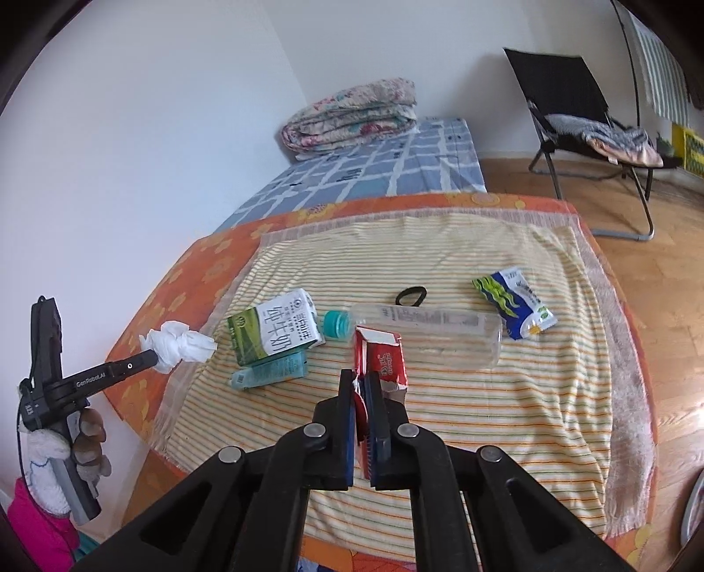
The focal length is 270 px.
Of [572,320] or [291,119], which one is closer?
[572,320]

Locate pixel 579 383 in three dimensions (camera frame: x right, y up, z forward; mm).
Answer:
(223, -78, 193)

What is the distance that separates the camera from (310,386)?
29.3 centimetres

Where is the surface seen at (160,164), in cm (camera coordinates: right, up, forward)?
(-72.6, 52.8, 71.5)

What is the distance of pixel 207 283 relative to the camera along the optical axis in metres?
0.59

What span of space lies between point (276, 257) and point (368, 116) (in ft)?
3.48

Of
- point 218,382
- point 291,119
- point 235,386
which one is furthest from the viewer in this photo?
point 291,119

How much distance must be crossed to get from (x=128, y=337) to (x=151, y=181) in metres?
0.56

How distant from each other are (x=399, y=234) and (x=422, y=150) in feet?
2.18

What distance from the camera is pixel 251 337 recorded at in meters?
0.30

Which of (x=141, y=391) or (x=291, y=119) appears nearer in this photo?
(x=141, y=391)

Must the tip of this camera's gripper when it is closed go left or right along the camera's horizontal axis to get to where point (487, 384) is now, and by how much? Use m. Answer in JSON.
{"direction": "right", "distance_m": 0.128}

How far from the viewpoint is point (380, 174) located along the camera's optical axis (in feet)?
2.61

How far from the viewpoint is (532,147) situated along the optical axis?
4.026 ft

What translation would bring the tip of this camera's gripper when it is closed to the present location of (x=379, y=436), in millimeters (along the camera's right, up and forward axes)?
(7, -4, -53)

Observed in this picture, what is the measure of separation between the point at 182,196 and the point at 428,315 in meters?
1.03

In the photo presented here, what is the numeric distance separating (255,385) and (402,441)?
0.890ft

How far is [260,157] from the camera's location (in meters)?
1.19

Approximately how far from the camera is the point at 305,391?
0.950 ft

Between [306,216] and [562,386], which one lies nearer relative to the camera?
[562,386]

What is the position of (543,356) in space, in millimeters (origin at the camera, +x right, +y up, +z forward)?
(198, -53, 232)

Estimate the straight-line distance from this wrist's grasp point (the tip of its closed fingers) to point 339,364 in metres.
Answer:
0.18

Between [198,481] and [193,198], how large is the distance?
1135 millimetres

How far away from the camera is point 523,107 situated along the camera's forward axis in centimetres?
106.0

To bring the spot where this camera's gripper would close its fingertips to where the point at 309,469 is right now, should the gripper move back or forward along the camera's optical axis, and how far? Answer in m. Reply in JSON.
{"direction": "back", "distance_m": 0.063}

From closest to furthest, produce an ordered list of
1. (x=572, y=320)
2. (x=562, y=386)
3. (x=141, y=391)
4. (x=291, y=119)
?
(x=562, y=386) → (x=572, y=320) → (x=141, y=391) → (x=291, y=119)

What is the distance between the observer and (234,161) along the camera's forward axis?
1047 millimetres
